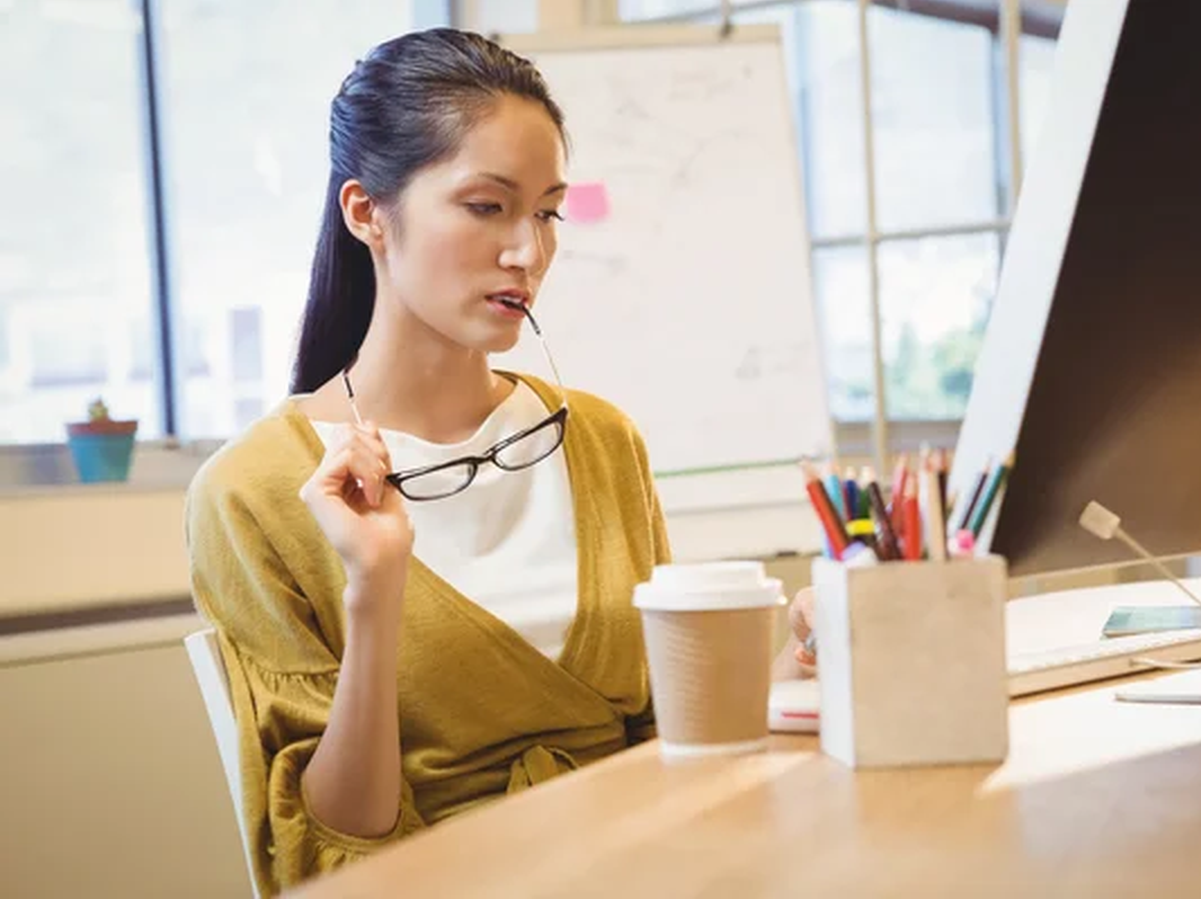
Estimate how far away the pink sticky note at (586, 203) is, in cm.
261.9
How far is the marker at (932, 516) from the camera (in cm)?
82.2
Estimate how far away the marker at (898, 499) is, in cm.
84.3
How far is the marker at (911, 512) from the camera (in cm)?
82.7
